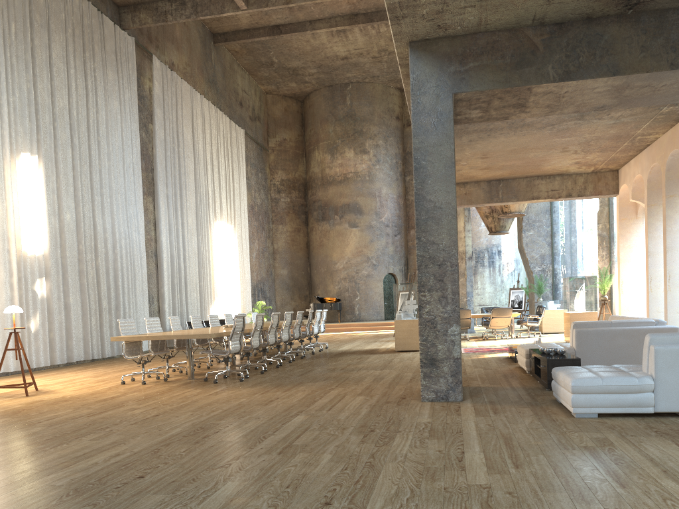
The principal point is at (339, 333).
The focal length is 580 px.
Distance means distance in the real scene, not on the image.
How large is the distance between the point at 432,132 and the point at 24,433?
505 centimetres

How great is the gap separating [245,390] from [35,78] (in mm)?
9012

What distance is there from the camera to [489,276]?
2665 cm

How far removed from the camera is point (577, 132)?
9.83 metres

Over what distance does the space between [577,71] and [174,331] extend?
723 cm

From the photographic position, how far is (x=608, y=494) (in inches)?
123

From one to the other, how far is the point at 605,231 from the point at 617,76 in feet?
40.3

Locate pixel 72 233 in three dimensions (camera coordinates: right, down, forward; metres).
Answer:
(-6.02, -2.25, 13.15)

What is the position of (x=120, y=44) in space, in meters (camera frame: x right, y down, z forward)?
(-5.78, -7.61, 15.36)

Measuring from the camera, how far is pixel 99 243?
14.1 m

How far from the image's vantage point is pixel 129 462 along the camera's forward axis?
4.23m

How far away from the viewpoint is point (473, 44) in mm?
6063

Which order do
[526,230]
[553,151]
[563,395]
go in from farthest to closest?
1. [526,230]
2. [553,151]
3. [563,395]

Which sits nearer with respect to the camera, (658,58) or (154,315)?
(658,58)

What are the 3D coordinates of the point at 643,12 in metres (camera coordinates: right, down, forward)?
(3.00, -3.17, 5.75)

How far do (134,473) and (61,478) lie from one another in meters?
0.47

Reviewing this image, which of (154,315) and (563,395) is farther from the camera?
(154,315)

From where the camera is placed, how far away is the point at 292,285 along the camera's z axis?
29.1 meters

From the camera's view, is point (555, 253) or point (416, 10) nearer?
point (416, 10)

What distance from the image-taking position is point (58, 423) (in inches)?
233

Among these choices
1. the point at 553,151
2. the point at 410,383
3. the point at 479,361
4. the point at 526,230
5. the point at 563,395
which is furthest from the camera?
the point at 526,230

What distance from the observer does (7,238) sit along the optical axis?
11267mm

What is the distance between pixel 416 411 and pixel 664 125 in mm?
7348
